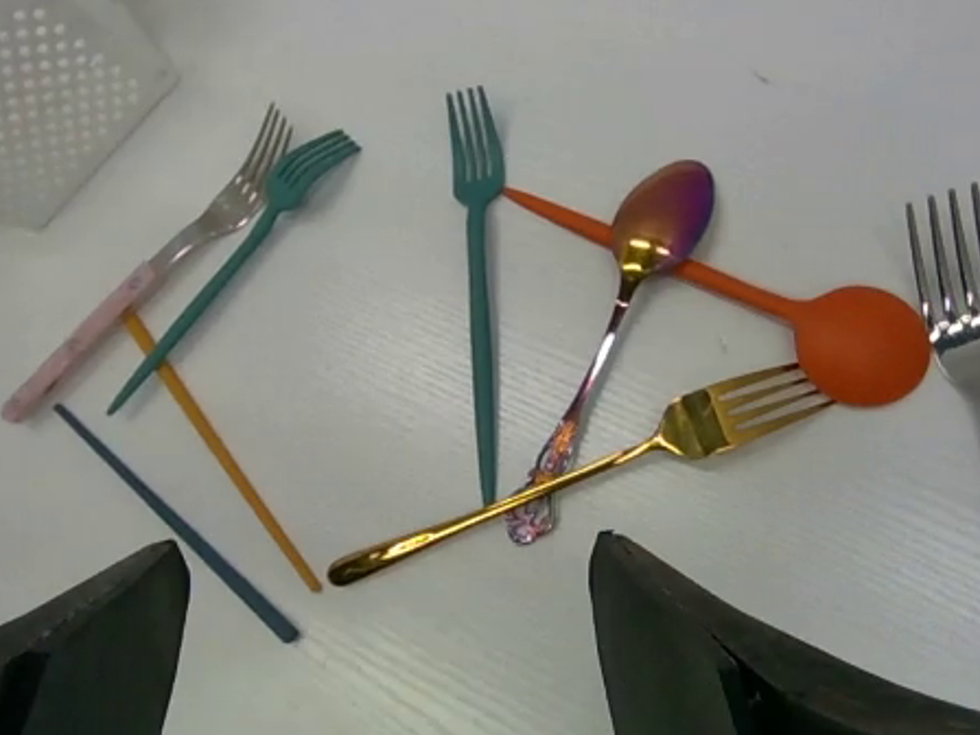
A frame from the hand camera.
If someone wants to set a spoon beside the dark blue stick located at (270,613) on the same side as the gripper, which side, left or right, in the camera's view should they use?
[a] right
[b] left
[a]
Suppose the teal fork located at (309,162) stays put and the gripper edges right from the camera's view. Does the gap between them shrink?
[a] no
[b] yes
[a]
Is a left pan the correct fix for the teal fork located at (309,162) being off-centre?
[a] no
[b] yes
[b]
